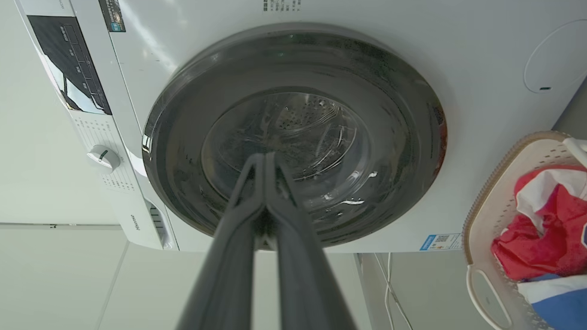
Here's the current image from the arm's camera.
The depth of the point at (446, 63) is 42 cm.
Relative to the camera, the point at (145, 305) sits at a depth of 122 cm.
The estimated depth of the point at (357, 34) from the camera is 36 cm.
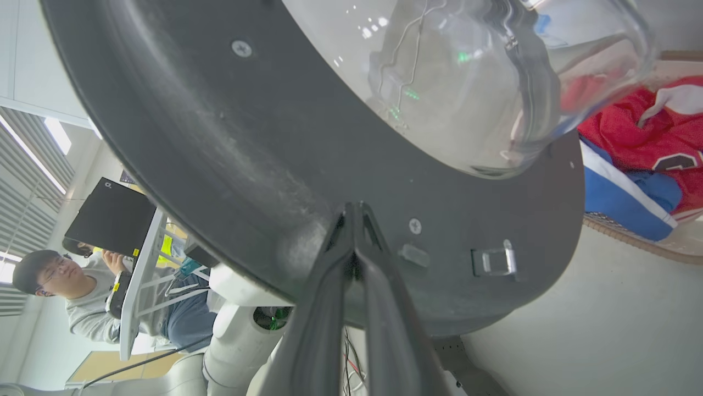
The depth of the point at (623, 150) is 38 cm.
Relative to the camera, the point at (603, 350) sits at a depth of 42 cm.
The estimated depth of the point at (593, 221) from the camera is 36 cm.
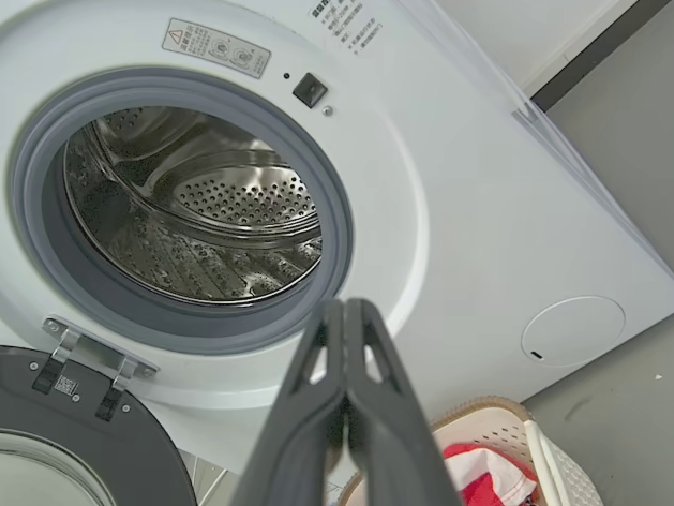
The depth of the point at (435, 181) is 47 cm.
Relative to the camera, the point at (436, 294) sits at a depth of 55 cm.
The estimated depth of the point at (654, 426) from the camera is 55 cm.
